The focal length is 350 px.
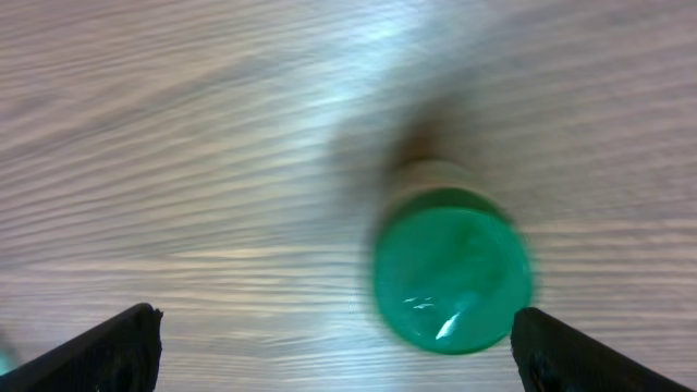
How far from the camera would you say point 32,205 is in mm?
256

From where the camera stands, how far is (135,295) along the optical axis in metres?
0.267

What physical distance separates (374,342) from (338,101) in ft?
0.543

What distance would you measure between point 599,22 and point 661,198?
0.102 meters

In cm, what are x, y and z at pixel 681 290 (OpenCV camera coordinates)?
(19.7, 5.6, 20.6)

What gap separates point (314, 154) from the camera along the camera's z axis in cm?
21.5

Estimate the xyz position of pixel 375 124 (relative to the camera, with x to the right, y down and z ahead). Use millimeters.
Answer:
(17, -40, 204)

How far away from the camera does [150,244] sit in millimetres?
251

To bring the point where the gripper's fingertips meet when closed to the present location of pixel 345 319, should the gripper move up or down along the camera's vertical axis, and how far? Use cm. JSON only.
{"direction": "down", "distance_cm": 5.3}

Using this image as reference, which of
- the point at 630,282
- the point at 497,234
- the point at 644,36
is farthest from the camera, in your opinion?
the point at 630,282

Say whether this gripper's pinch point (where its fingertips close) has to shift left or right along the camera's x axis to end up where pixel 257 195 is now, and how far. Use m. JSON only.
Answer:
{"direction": "left", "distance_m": 0.056}

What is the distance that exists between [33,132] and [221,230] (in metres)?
0.145

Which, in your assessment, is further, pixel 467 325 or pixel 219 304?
pixel 219 304

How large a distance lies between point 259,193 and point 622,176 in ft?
0.692

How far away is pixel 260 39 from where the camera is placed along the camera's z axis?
20.0 cm

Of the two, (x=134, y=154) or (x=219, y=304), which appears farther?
(x=219, y=304)

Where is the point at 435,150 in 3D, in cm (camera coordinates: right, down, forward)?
(5.2, -2.5, 20.4)

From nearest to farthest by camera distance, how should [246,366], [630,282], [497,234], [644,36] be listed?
1. [497,234]
2. [644,36]
3. [630,282]
4. [246,366]

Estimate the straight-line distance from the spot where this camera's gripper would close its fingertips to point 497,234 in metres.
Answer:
0.067

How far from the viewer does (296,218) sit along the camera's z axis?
0.229 meters

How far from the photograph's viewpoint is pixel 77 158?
0.785 feet

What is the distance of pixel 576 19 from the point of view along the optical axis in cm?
17.5

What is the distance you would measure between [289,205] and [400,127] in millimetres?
85

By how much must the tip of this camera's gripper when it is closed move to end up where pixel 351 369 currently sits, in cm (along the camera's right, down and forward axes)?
(0.4, 9.4, 16.3)

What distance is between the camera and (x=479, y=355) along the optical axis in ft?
0.784

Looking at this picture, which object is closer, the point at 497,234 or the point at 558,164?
the point at 497,234

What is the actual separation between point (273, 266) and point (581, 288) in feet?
0.640
